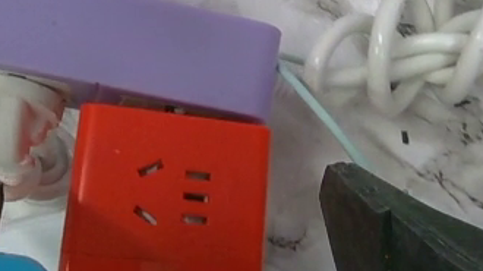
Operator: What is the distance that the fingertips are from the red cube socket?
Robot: Approx. 1.6 centimeters
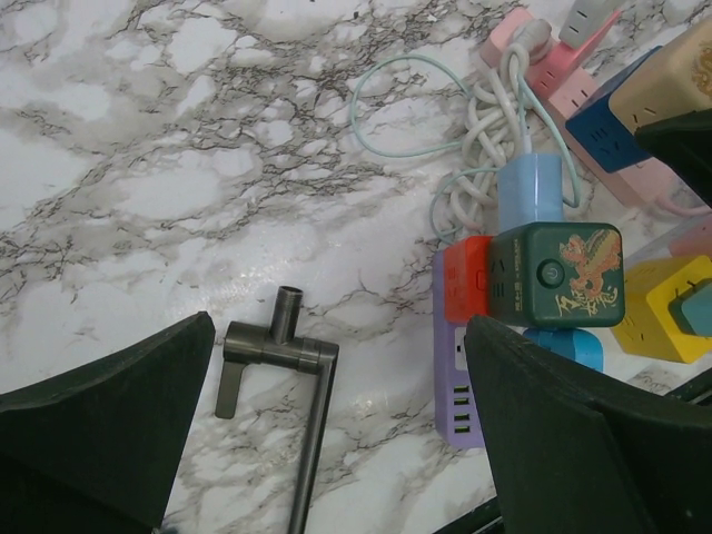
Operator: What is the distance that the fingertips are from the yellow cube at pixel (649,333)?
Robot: Approx. 27.9 centimeters
